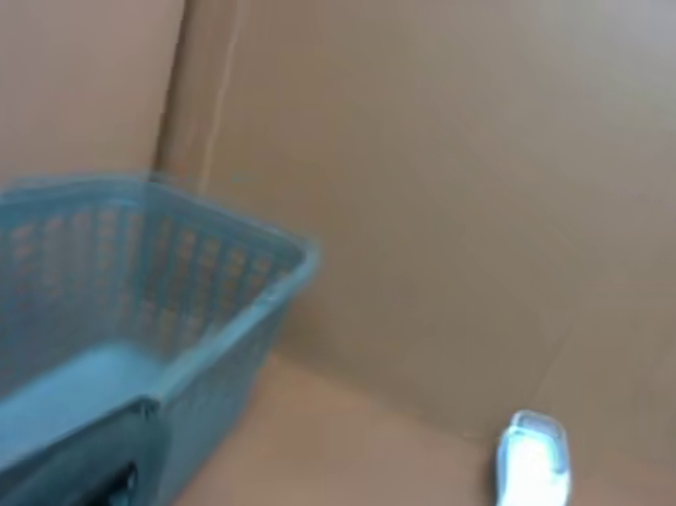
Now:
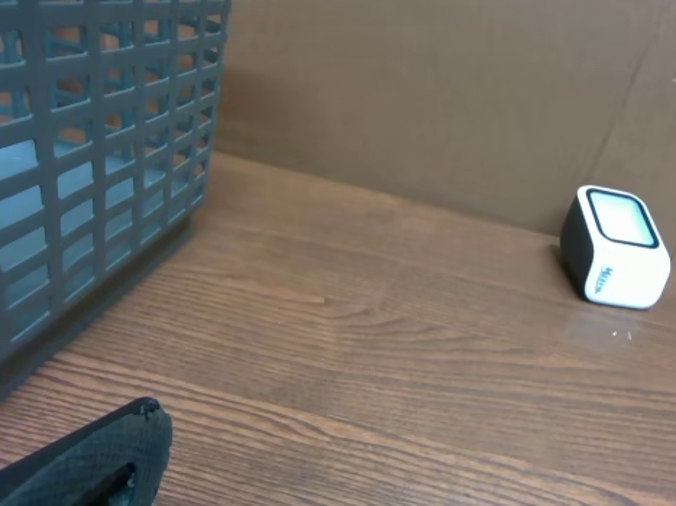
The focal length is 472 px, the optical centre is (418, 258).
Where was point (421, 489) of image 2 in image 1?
out of view
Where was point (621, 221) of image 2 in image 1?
[537, 462]
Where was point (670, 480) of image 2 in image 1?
out of view
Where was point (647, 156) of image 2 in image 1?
[569, 406]
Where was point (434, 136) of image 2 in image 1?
[417, 361]
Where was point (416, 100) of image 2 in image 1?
[407, 335]
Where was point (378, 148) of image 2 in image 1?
[375, 360]
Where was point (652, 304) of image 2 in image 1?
out of view
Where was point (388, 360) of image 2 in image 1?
out of view
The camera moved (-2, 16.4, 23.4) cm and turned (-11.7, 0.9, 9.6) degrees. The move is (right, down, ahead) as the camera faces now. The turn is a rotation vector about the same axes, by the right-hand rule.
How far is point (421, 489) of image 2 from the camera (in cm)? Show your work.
Same point in image 1: out of view, so can't triangulate
Depth ~ 27.2 cm
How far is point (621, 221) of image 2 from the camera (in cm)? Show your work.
Same point in image 1: (537, 462)
Lens distortion: small
With the camera's turn undone = (537, 462) rotated by (11.7, -0.9, -9.6) degrees = (545, 335)
Shift in y = 335 - 221 = 114 px
Pixels from centre = 335 - 258 = 77 px
Depth = (focal length * move down - pixels from centre * move ahead) / shift = (472 * 16.4 - 77 * 23.4) / 114 = (7740.8 - 1801.8) / 114 = 5939 / 114 = 52.1 cm
